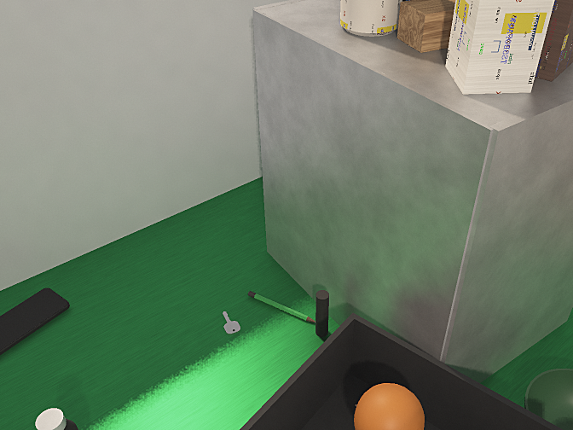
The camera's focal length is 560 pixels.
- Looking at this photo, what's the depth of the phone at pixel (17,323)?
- 35.6 in
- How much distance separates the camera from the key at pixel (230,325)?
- 35.2 in
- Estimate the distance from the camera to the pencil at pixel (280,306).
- 36.1 in
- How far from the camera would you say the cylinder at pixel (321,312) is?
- 33.1 in
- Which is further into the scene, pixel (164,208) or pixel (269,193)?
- Pixel (164,208)
